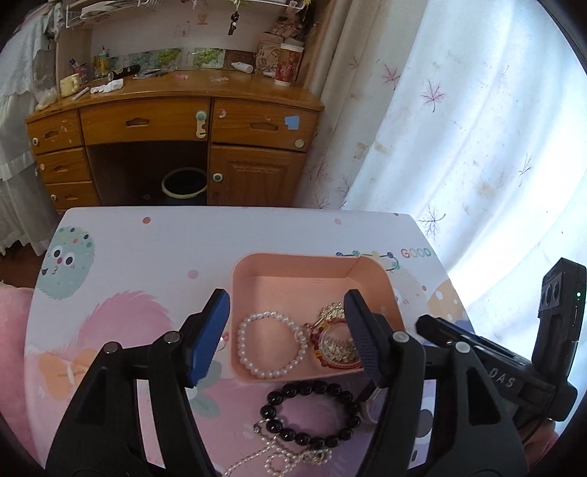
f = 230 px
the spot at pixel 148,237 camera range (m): 0.260
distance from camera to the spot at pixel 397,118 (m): 0.362
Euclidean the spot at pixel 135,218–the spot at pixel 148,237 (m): 0.046
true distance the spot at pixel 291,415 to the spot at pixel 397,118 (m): 0.490
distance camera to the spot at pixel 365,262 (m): 0.264
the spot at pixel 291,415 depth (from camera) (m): 0.164
